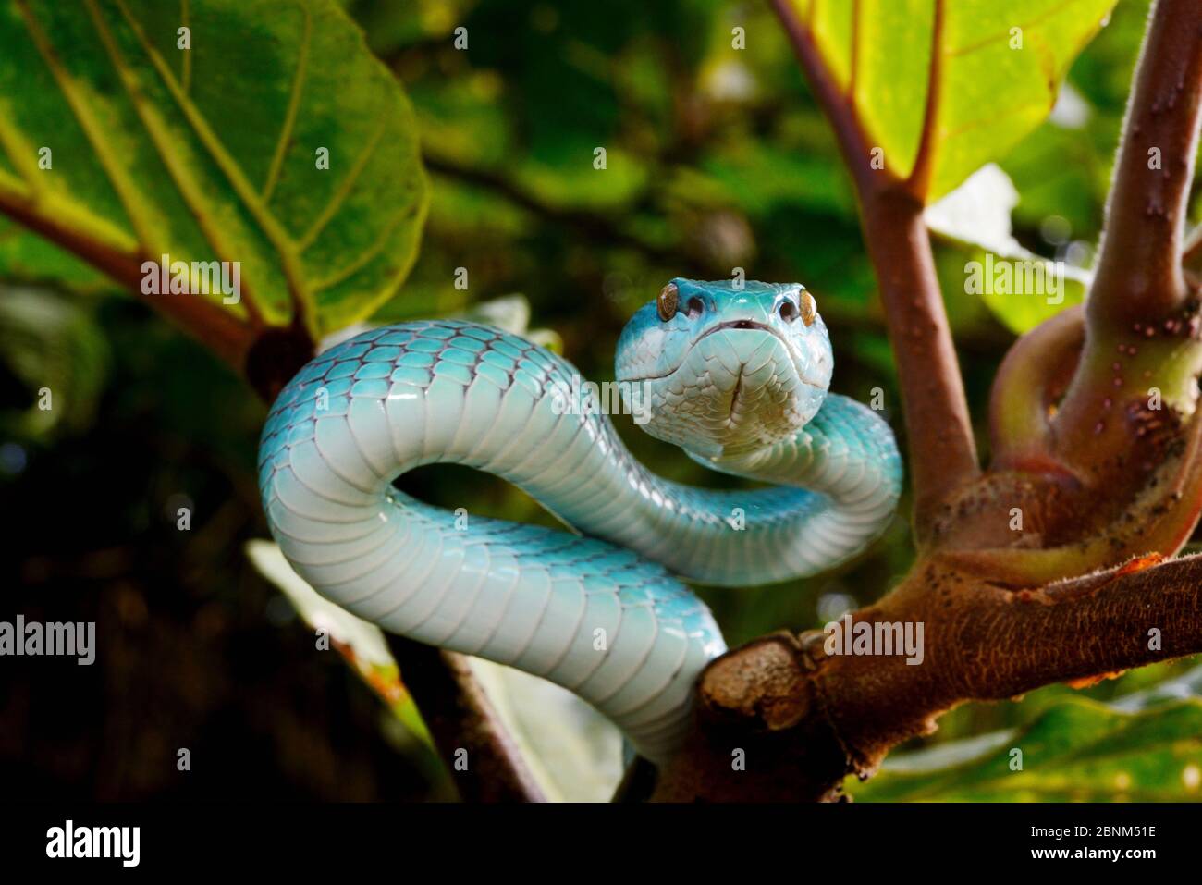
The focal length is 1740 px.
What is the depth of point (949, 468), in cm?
27.2
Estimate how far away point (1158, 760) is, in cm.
32.4
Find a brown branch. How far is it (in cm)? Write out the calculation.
Position in the image: (464, 725)
Edge pixels: (391, 633), (516, 801)
Size in pixels = sqrt((516 - 391)**2 + (801 - 633)**2) = 209 px
True size ~ 3.3 cm
Depth = focal length * true size / size in pixels = 1740 * 3.3 / 209 = 27.5 cm
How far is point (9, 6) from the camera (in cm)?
29.8
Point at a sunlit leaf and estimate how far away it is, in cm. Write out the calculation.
Position in the image: (513, 693)
Edge pixels: (247, 552), (618, 776)
Size in pixels = sqrt((618 - 247)**2 + (776 - 552)**2) = 433 px
True size ~ 9.1 cm
Depth = focal length * true size / size in pixels = 1740 * 9.1 / 433 = 36.6 cm
